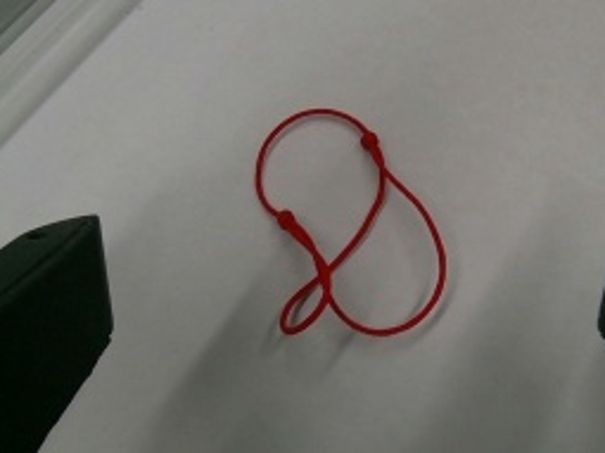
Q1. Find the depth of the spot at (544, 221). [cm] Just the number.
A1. 12.2

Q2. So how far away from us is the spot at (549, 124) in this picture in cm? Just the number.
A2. 13.1

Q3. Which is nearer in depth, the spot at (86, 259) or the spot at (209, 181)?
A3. spot at (86, 259)

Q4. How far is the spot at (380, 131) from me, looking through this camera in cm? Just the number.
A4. 13.5

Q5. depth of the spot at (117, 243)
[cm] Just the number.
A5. 13.1

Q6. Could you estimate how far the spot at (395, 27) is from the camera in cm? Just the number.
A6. 14.7

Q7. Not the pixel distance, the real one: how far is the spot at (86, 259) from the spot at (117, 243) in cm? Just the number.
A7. 4.6

